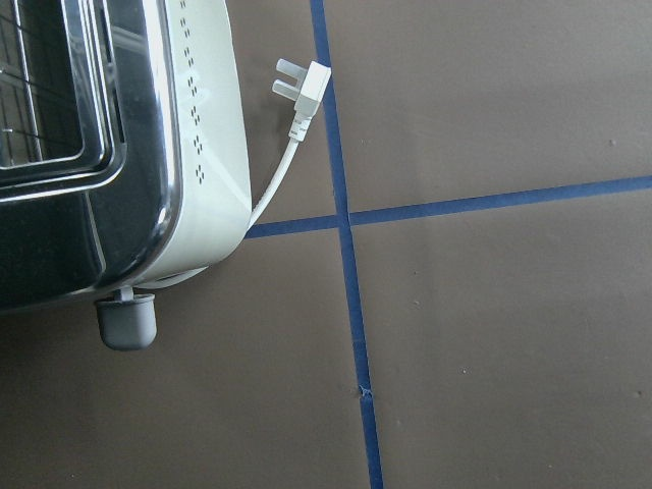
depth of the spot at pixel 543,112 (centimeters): 35.6
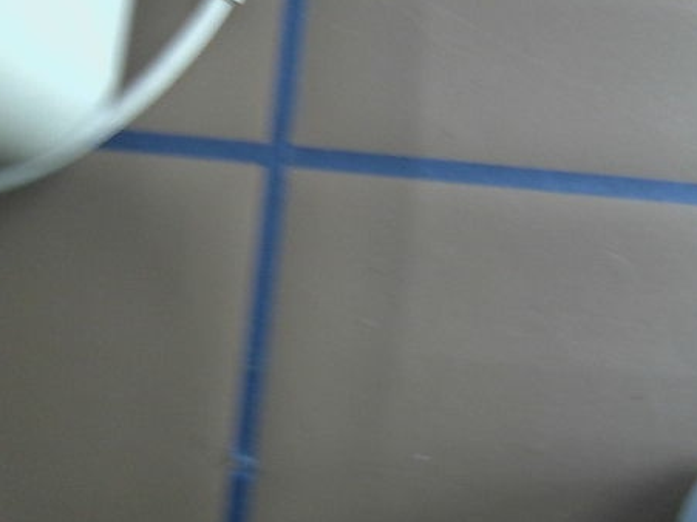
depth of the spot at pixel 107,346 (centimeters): 31.4
